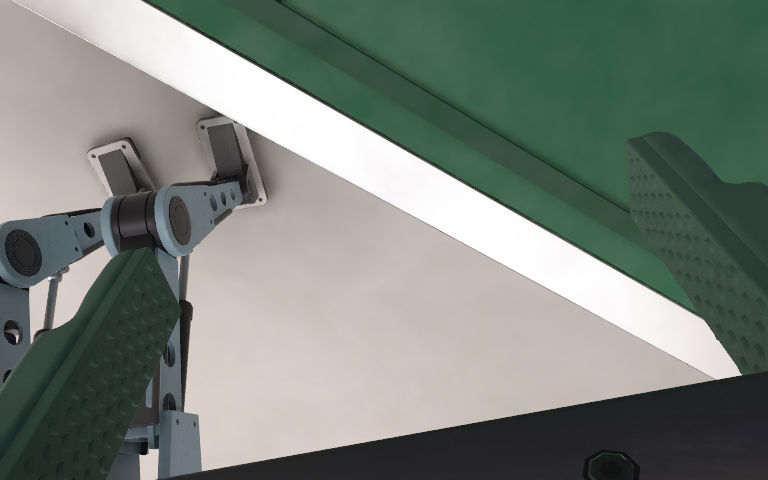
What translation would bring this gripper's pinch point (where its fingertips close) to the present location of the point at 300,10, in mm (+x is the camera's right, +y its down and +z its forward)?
(-44, -118, 186)

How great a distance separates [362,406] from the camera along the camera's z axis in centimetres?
162.7

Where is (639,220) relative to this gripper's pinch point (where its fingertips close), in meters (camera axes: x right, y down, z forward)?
(0.055, -0.002, -0.012)

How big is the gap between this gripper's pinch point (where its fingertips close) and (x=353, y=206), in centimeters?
119.8

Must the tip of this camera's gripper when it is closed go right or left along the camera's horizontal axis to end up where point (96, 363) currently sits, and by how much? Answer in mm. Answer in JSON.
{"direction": "left", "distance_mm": 55}

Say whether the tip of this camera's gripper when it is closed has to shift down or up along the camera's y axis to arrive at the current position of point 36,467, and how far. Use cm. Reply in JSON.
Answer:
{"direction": "down", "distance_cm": 3.8}

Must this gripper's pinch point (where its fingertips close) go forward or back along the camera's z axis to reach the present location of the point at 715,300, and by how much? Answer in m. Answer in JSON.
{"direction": "back", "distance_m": 0.044}

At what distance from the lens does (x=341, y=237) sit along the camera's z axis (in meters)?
1.38

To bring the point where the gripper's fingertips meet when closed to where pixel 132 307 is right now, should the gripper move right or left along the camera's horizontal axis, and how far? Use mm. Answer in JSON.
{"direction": "left", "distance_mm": 55}

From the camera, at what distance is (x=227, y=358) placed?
154.8 cm

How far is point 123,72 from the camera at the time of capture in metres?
1.21

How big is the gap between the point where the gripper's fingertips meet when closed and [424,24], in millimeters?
221

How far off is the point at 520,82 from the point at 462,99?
0.108 ft

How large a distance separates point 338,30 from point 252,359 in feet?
4.27

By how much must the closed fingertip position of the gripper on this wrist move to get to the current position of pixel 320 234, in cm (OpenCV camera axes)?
(-13.6, -1.0, 122.7)

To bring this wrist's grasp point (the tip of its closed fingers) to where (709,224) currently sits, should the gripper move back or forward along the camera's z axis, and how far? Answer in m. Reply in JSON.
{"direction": "back", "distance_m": 0.046}

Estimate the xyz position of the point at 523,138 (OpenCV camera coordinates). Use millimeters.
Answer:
(81, -59, 374)

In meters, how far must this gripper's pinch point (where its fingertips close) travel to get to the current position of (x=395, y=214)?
1.21

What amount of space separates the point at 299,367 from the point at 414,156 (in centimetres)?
122.7

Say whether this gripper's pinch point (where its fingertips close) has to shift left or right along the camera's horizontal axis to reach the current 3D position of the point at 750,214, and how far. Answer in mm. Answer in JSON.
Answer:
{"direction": "right", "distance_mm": 58}
